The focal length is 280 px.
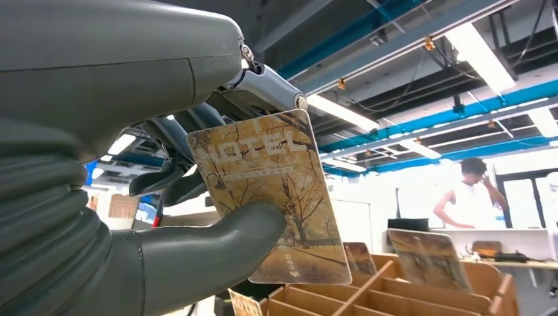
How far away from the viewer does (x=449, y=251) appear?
218mm
